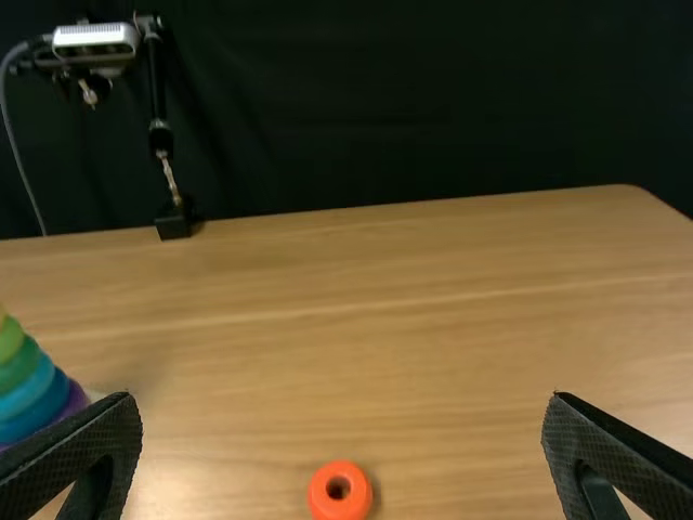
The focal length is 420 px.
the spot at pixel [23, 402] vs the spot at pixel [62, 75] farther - the spot at pixel [62, 75]
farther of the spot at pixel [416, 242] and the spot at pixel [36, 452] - the spot at pixel [416, 242]
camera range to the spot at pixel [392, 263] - 520 millimeters
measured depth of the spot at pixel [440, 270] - 502 millimeters
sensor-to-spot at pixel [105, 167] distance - 715 millimeters
